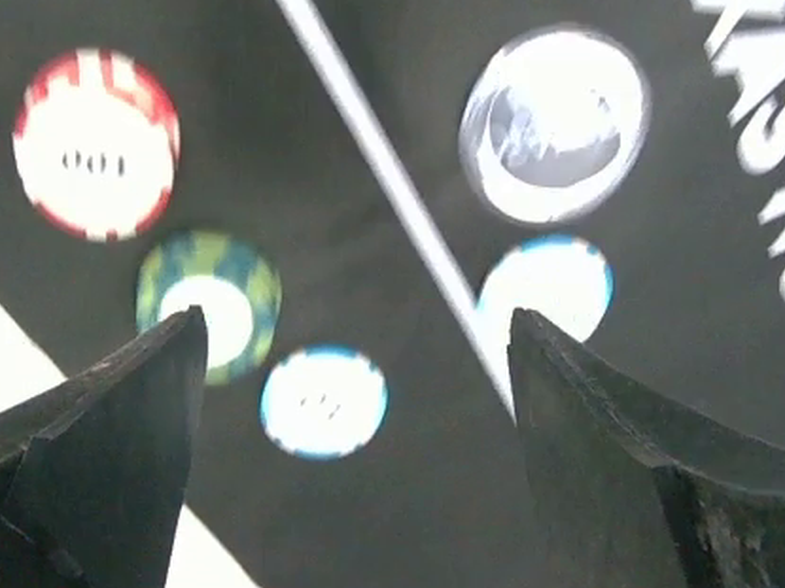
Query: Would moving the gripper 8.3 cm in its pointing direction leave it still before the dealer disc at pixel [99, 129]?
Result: No
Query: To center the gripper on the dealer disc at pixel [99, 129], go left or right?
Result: left
